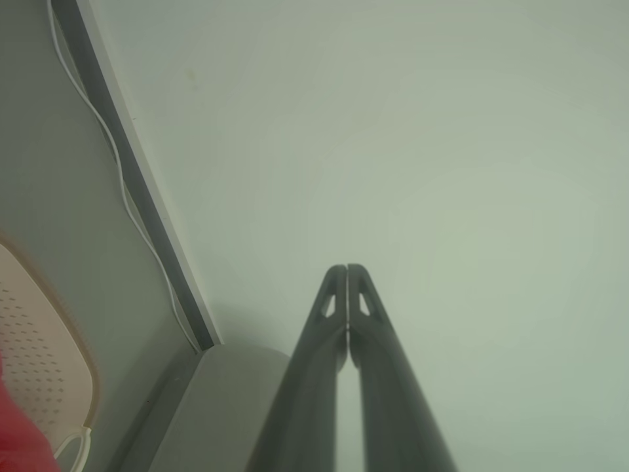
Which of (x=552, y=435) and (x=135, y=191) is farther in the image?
(x=552, y=435)

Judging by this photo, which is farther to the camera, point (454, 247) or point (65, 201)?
point (454, 247)

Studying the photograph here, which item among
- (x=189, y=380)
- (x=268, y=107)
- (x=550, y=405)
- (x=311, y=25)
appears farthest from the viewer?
(x=550, y=405)

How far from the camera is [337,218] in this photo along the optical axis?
698 millimetres

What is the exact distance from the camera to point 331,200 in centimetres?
68.0

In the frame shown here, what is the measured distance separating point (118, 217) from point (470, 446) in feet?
4.182

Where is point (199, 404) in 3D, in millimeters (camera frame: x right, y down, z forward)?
(-231, 340, 653)

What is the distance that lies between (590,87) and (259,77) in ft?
1.896

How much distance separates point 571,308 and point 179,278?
97.7 centimetres

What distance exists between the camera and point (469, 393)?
0.899m

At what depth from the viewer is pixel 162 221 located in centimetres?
76.1

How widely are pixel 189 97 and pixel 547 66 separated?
63.5 cm

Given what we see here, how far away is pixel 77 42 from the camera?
60.1 cm

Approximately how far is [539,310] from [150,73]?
0.977m

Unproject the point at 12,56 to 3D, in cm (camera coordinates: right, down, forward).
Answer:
(-44.9, -26.6, 50.5)

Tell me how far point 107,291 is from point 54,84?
14.71 inches

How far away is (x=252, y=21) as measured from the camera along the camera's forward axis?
547 millimetres

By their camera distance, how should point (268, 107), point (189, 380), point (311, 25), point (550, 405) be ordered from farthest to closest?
point (550, 405) > point (189, 380) > point (268, 107) > point (311, 25)

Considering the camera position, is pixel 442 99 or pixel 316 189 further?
pixel 316 189

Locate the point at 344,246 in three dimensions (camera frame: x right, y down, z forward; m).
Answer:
(0.070, 0.024, 0.731)

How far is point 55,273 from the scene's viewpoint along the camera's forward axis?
556 millimetres

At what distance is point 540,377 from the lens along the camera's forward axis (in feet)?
2.666

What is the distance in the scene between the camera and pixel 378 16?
0.509 metres
